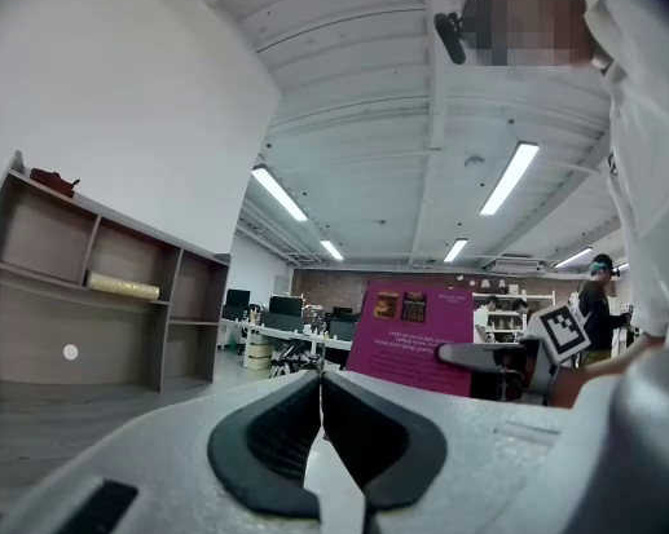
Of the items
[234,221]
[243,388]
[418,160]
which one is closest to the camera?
[243,388]

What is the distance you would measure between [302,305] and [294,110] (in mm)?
2540

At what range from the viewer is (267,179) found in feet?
6.474

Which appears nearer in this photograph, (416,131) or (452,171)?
(416,131)

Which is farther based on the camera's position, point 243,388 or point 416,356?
point 416,356

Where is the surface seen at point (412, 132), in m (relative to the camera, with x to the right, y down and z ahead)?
(0.800, -1.366, 1.723)

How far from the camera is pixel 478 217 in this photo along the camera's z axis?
2922mm

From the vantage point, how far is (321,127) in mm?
1771

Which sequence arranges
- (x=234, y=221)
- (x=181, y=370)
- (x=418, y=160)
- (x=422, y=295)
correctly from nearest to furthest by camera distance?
(x=422, y=295) → (x=181, y=370) → (x=234, y=221) → (x=418, y=160)

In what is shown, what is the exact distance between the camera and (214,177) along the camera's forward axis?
0.863m

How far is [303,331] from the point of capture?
2.809 metres

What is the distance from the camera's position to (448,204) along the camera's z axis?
2773mm

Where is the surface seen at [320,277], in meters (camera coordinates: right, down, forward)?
(-0.407, 0.296, 5.575)

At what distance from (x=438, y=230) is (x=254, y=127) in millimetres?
3555

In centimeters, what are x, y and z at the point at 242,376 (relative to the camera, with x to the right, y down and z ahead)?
(-146.6, 177.8, 267.4)

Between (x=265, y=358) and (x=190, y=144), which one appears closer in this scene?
(x=190, y=144)

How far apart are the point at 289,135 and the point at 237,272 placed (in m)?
3.458

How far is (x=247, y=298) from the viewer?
337.0 cm

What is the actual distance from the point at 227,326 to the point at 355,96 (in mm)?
4700

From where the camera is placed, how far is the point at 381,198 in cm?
287.5

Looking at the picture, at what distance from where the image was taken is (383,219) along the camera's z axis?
344.5 centimetres

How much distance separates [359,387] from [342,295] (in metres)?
5.199

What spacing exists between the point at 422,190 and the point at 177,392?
3.058m
